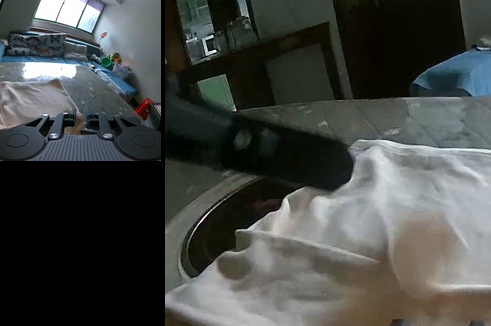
what is distance between the spot at (335, 76) and the round dark inset at (215, 224)
(in centimetres) -> 244cm
In this image, which is closer: the round dark inset at (215, 224) or the spot at (480, 302)? -> The spot at (480, 302)
What's the camera's distance to the spot at (450, 45), in centimetres? -> 229cm
Any idea how far the spot at (480, 302) is from the spot at (347, 303), in centimetres? -> 8cm
